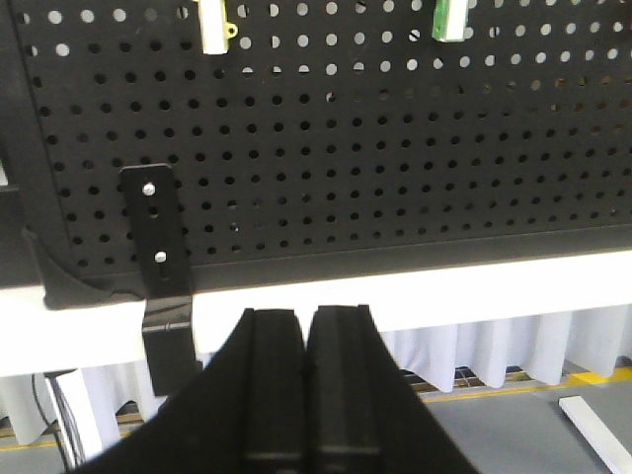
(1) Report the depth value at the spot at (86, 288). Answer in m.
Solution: Its depth is about 0.320 m.
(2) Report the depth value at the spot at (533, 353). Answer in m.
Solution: Its depth is about 1.343 m.
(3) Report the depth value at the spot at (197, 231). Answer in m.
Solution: Its depth is about 0.314 m.
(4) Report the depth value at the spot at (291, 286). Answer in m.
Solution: Its depth is about 0.339 m.
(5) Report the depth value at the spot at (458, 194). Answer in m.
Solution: Its depth is about 0.327 m.
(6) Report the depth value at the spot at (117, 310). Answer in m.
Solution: Its depth is about 0.323 m.
